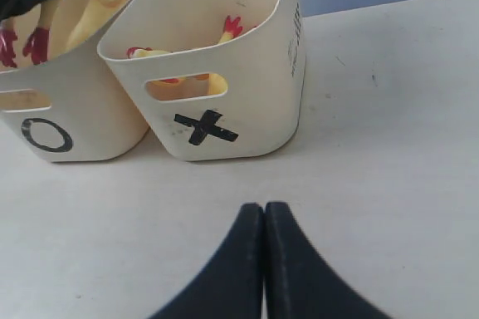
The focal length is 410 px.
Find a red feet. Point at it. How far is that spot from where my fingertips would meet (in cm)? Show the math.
Where the fingertips would meet: pixel (262, 231), depth ≈ 12.0 cm
Red feet: pixel (36, 46), depth ≈ 43.2 cm
Forward = object depth − fingertip depth = 43.2 − 12.0 = 31.2 cm
Right of the fingertips ≈ -23.9 cm
Down from the fingertips ≈ -11.2 cm
Total distance = √(forward² + right² + down²) = √(31.2² + (-23.9)² + (-11.2)²) = 40.9 cm
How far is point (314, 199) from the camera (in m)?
0.367
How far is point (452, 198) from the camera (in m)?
0.332
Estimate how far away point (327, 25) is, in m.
0.603
